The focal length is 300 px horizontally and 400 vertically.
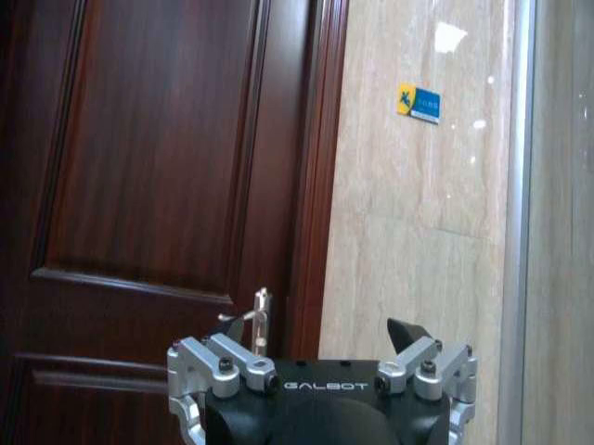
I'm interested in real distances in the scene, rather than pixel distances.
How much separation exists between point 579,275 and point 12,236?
1.339 m

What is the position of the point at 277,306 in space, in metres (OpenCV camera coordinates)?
(-0.063, 0.148, 0.729)

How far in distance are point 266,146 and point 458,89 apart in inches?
20.08

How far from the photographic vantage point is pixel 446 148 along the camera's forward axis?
76.5 centimetres

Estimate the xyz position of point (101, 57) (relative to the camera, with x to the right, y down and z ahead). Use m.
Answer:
(-0.467, -0.289, 0.693)

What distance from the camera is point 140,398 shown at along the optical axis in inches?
25.74

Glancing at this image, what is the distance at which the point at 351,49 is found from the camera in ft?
2.388

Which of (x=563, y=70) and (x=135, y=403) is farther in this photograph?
(x=563, y=70)

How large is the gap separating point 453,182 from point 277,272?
47.4 cm

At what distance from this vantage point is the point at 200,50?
746 mm

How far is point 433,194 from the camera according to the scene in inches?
29.36

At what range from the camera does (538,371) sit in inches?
27.64

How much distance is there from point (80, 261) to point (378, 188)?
0.678 m

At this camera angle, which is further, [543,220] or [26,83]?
[543,220]

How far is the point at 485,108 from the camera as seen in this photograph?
2.633ft

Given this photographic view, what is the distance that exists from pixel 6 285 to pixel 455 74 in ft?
3.590

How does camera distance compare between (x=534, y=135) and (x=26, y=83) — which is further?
(x=534, y=135)

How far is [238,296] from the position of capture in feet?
2.363

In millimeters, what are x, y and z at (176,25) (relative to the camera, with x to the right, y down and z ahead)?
(-311, -367, 738)

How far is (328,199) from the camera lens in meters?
0.665

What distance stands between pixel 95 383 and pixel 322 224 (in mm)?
549
